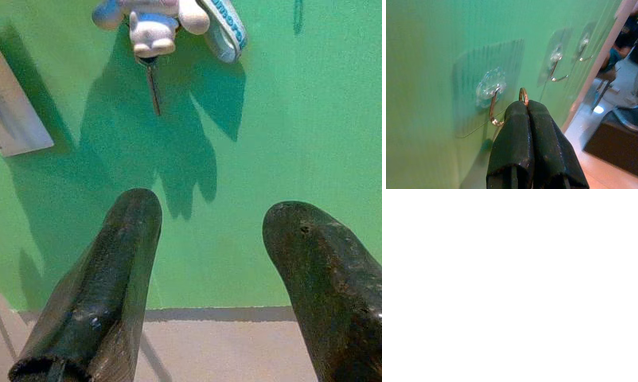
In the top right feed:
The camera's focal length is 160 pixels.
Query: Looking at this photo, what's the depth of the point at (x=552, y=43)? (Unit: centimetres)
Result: 13.4 centimetres
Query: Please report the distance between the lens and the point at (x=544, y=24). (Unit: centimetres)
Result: 10.7 centimetres
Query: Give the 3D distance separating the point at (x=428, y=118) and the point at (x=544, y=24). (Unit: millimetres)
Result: 90 millimetres
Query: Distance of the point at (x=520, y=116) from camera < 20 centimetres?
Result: yes
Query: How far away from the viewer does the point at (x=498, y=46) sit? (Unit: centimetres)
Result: 8.3 centimetres
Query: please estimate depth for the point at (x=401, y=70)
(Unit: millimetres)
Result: 51 millimetres
